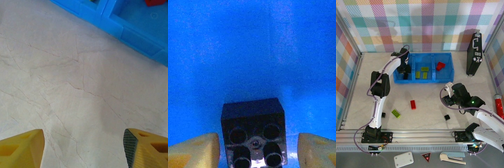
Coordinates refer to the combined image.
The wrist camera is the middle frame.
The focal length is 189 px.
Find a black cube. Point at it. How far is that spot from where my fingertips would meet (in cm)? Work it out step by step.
Where the fingertips would meet: pixel (258, 142), depth ≈ 9.3 cm
Black cube: pixel (253, 133), depth ≈ 9.3 cm
Forward = object depth − fingertip depth = 9.3 − 9.3 = 0.0 cm
Right of the fingertips ≈ -0.3 cm
Down from the fingertips ≈ -0.5 cm
Total distance = √(forward² + right² + down²) = √(0.0² + (-0.3)² + (-0.5)²) = 0.6 cm
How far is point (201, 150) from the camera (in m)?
0.071
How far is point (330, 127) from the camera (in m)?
0.118
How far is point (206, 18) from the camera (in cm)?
9.8
